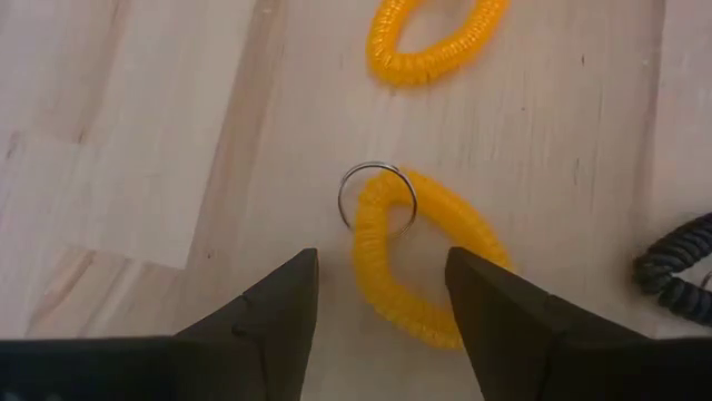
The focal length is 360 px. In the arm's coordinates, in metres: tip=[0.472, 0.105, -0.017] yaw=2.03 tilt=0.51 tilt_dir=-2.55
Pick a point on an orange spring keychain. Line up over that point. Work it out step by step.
Orange spring keychain: at (417, 256)
Where the gripper would land: (387, 264)
Offset right in the image ≈ 0.008 m
Offset up in the image ≈ 0.001 m
Image right, in the arm's axes = (cos(yaw), sin(yaw)) = (cos(2.03), sin(2.03)) = (-0.443, 0.896)
Image up, in the arm's axes = (-sin(yaw), cos(yaw)) = (-0.896, -0.443)
Move = offset right * image right + offset up * image up = 0.008 * (-0.443, 0.896) + 0.001 * (-0.896, -0.443) = (-0.004, 0.007) m
Target = tip + move = (0.472, 0.105) + (-0.004, 0.007) = (0.468, 0.112) m
Distance to move = sqrt((-0.004)^2 + 0.007^2) = 0.008 m
Lined up already (within 0.02 m)? 0.008 < 0.02, so yes
